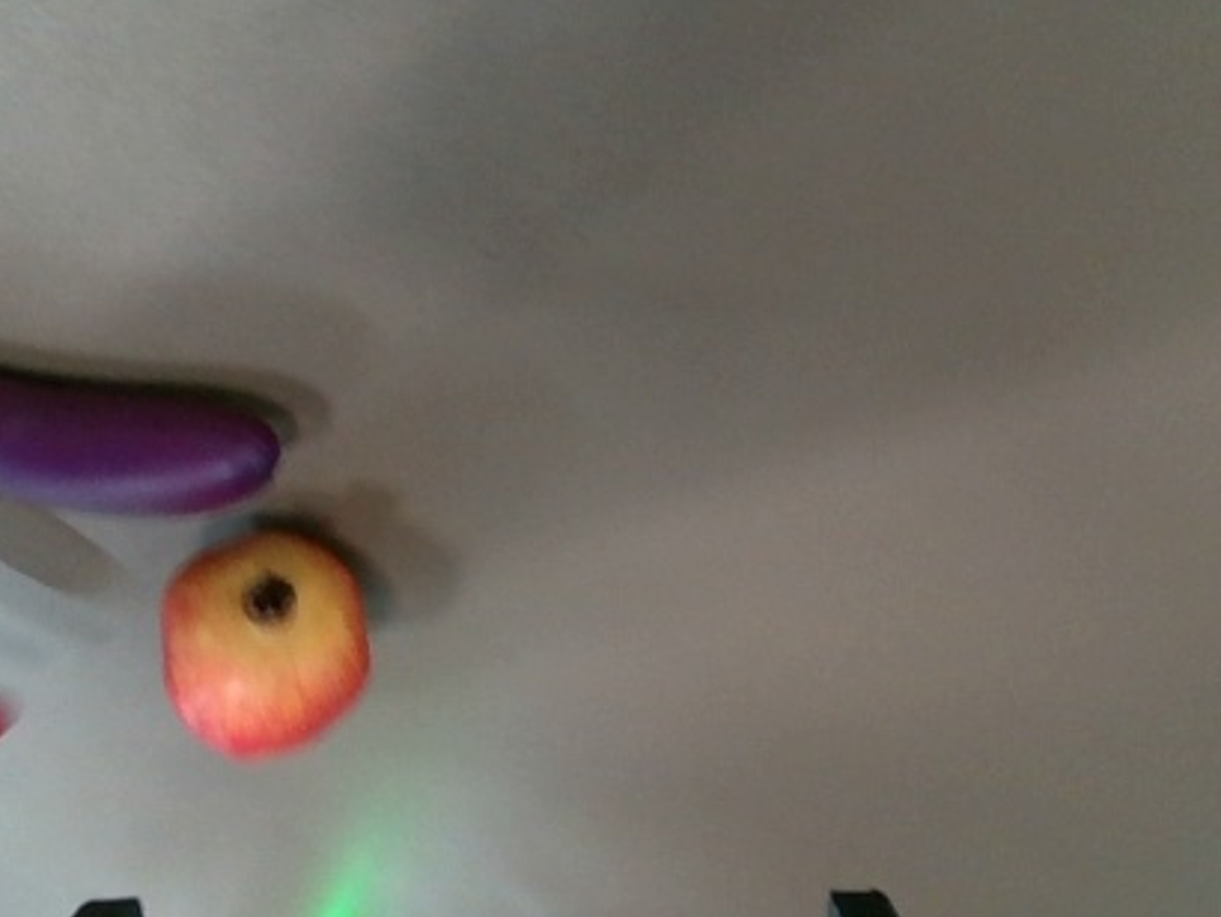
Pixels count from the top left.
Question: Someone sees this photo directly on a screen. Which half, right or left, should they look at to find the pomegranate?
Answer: left

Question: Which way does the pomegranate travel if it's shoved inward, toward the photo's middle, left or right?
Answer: right

